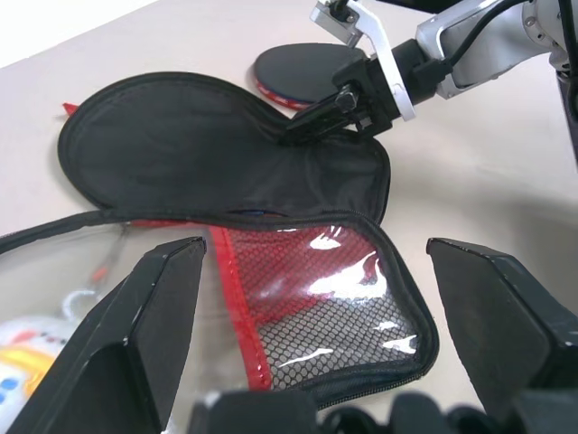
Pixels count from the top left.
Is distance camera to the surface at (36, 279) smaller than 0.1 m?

No

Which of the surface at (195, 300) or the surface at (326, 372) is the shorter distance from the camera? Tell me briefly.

The surface at (195, 300), by the look of it.

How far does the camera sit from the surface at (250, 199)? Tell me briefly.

Roughly 0.267 m from the viewpoint.

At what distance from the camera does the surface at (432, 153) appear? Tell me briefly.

0.347 m or so.

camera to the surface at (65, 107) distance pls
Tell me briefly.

It's roughly 0.330 m from the lens.

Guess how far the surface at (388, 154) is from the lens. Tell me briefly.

It's about 0.341 m away.

